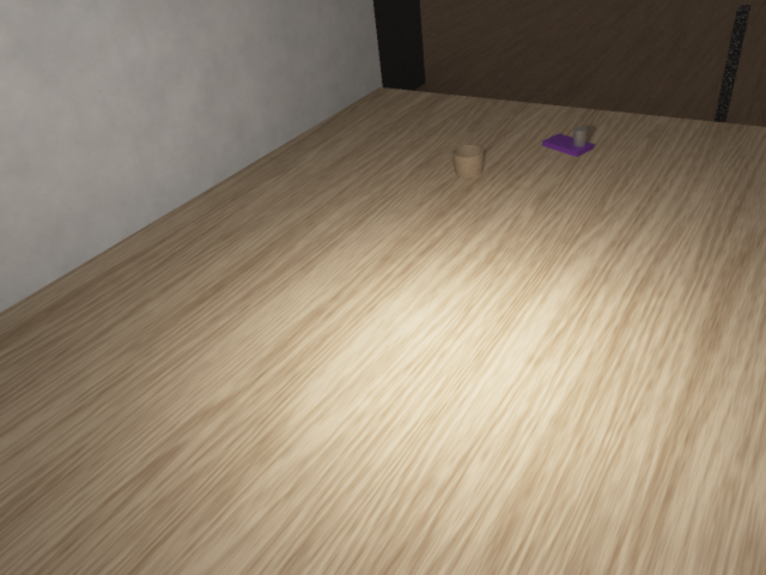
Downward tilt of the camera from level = 35 deg
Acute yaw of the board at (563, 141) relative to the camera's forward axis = 33 deg
